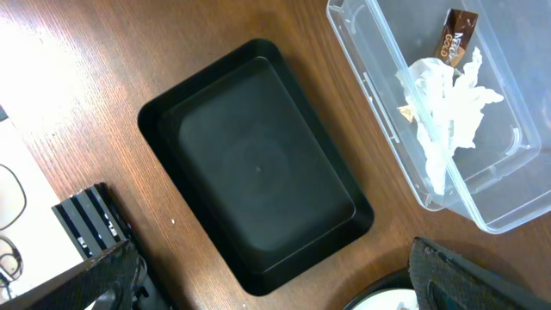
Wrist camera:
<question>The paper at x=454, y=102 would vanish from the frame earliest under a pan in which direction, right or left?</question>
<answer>left</answer>
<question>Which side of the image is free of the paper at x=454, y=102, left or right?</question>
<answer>left</answer>
